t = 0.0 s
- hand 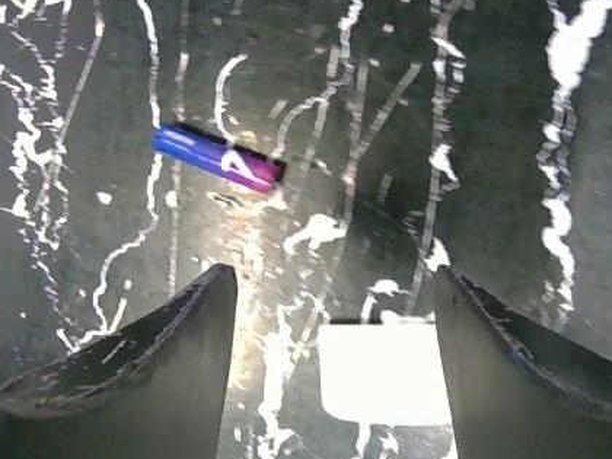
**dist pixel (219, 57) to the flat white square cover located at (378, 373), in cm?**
about 12.2 centimeters

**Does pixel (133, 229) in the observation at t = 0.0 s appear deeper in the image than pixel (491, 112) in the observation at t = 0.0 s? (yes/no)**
yes

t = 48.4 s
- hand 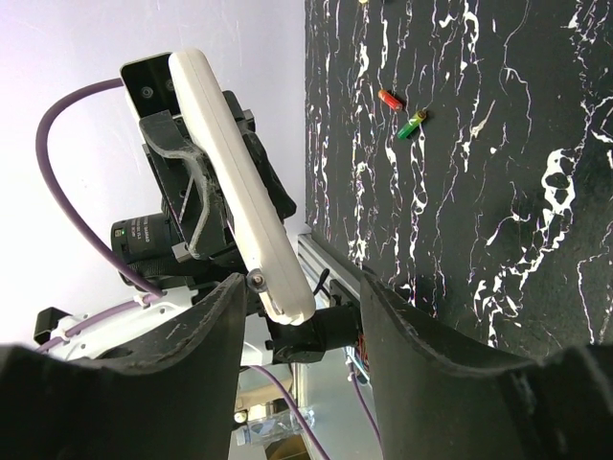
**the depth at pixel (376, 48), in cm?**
about 45.6 centimeters

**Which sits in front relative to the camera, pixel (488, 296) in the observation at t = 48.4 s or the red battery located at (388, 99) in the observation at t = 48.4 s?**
pixel (488, 296) in the observation at t = 48.4 s

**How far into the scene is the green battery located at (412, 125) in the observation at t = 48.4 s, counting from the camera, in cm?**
about 39.1 centimeters

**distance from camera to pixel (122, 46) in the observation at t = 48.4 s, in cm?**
about 62.4 centimeters

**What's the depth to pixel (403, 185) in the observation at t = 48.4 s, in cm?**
about 43.3 centimeters

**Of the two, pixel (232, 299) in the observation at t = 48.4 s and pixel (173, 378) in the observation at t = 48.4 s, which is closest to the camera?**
pixel (173, 378) in the observation at t = 48.4 s

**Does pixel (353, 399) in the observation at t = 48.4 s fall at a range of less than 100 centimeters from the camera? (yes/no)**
yes

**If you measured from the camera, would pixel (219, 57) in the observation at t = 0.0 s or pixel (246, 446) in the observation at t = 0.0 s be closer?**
pixel (219, 57) in the observation at t = 0.0 s

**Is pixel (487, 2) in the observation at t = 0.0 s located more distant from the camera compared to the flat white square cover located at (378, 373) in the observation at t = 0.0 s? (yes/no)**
no

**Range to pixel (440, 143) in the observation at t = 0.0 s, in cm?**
about 18.1 centimeters

